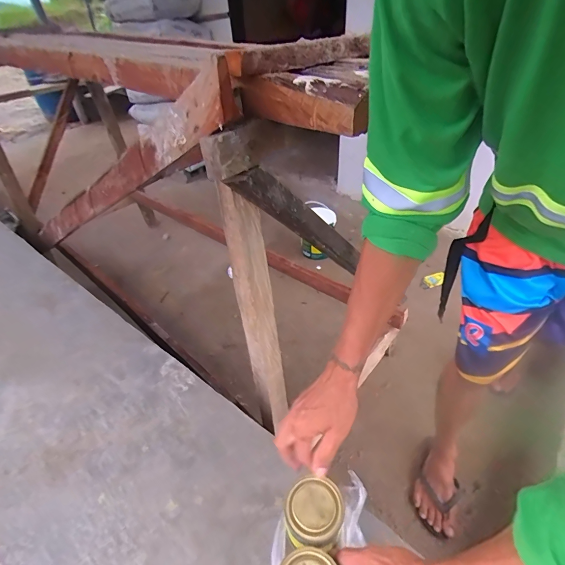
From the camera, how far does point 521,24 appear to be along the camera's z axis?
213 millimetres

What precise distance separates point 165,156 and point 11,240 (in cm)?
84.6

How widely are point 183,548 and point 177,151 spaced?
54.1 centimetres

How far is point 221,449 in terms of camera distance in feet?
1.798

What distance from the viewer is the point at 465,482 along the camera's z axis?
36.53 inches

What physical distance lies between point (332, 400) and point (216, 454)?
24.6 centimetres

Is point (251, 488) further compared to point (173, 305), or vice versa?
point (173, 305)

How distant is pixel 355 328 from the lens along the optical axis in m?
0.422

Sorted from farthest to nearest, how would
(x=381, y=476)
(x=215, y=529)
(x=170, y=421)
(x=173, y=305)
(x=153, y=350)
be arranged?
(x=173, y=305) > (x=381, y=476) > (x=153, y=350) > (x=170, y=421) > (x=215, y=529)

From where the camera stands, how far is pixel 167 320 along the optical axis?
1.394 metres

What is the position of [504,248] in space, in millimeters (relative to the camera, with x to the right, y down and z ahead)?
(355, -54, 548)

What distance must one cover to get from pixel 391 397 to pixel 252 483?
757 millimetres

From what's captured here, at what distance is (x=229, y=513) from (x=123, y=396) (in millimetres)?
290

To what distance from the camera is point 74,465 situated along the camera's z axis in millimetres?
542

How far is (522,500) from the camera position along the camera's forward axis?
27.6 cm

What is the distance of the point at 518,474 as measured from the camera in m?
0.938

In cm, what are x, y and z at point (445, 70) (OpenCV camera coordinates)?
(12.5, -16.2, 26.3)

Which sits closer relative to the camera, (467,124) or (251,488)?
(467,124)

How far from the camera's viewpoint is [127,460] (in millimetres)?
551

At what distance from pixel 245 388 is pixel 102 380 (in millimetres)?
577

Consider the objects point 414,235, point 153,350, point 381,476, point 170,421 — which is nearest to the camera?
point 414,235

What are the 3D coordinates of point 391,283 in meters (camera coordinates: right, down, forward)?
(0.135, 0.002, 0.425)
